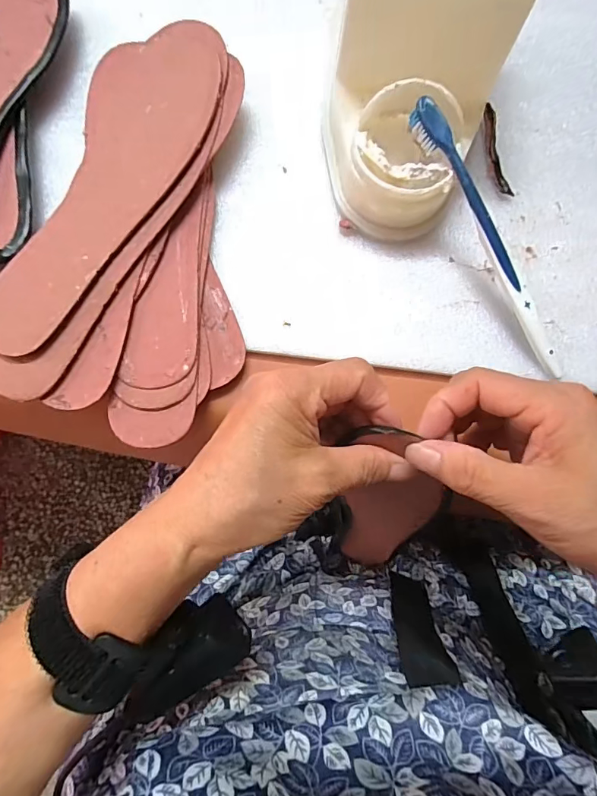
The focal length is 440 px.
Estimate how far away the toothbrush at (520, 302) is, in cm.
27.5
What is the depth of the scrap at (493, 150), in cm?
31.4
